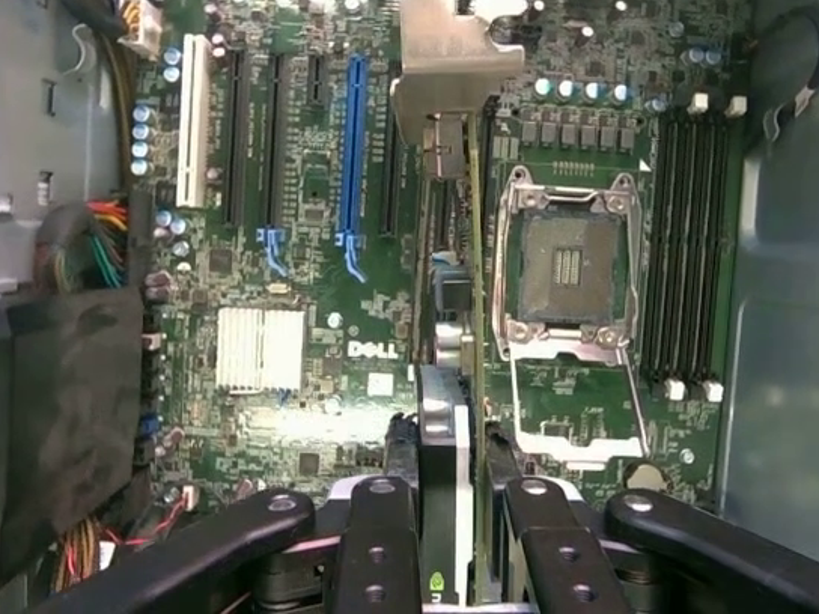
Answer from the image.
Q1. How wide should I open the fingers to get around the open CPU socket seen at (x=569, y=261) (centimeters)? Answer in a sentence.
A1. A gripper closing on the open CPU socket seen at (x=569, y=261) needs an opening of about 7.6 cm.

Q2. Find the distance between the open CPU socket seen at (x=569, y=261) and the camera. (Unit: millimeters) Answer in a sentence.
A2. The open CPU socket seen at (x=569, y=261) sits 314 mm from the camera.

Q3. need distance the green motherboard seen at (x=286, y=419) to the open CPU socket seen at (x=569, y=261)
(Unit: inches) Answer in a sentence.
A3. A string stretched from the green motherboard seen at (x=286, y=419) to the open CPU socket seen at (x=569, y=261) would measure 6.8 in.

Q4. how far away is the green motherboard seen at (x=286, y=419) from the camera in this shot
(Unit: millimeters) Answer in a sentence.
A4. The green motherboard seen at (x=286, y=419) has a depth from the camera of 316 mm.

